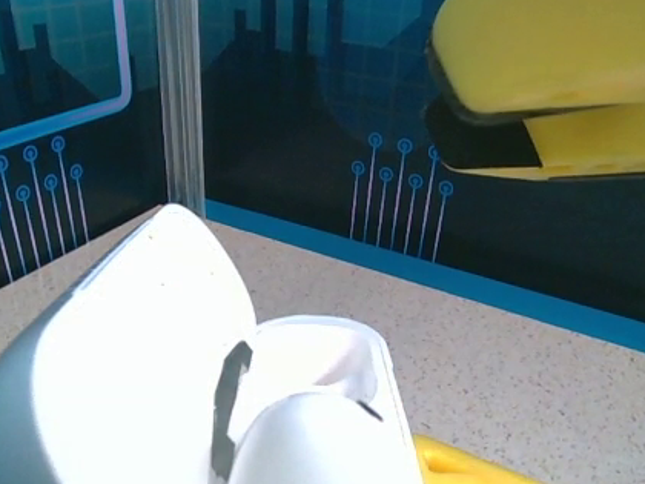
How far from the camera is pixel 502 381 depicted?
1.752ft

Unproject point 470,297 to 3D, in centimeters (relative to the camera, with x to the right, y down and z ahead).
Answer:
(16.5, 6.2, 67.4)

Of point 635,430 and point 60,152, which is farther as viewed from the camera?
point 60,152

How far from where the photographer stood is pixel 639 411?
1.675 feet

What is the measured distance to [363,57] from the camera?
671 mm

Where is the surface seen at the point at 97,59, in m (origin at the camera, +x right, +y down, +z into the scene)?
(-0.255, -0.207, 0.671)

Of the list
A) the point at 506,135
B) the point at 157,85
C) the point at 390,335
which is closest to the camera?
the point at 506,135

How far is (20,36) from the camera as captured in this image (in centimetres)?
57.8

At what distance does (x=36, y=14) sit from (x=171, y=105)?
0.716 feet

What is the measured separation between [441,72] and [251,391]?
0.054 m

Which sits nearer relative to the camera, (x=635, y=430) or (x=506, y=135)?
(x=506, y=135)

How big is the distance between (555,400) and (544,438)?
51 millimetres

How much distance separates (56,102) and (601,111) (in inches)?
24.59

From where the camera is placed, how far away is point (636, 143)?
0.128 metres

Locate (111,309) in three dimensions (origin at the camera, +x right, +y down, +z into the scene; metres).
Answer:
(-0.021, 0.007, 0.060)

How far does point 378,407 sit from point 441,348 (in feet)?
1.686

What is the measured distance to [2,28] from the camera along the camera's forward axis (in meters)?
0.559

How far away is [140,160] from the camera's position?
0.773 metres

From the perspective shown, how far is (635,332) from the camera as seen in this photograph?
62.8 centimetres

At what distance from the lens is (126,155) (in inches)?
29.58

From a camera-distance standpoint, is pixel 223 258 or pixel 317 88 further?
pixel 317 88

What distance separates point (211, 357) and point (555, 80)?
5.5cm

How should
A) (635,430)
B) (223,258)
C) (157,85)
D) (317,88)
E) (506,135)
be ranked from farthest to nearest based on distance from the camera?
(157,85) > (317,88) > (635,430) > (506,135) > (223,258)
